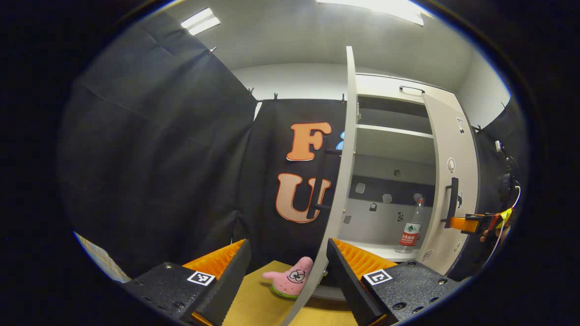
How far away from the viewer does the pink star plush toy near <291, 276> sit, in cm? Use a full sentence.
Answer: The pink star plush toy near <291, 276> lies at roughly 52.7cm from the camera.
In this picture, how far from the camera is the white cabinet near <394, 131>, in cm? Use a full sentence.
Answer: The white cabinet near <394, 131> is at a depth of 42.8cm.
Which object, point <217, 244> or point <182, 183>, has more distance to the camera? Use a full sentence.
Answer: Comparing point <182, 183> and point <217, 244>, the more distant object is point <217, 244>.
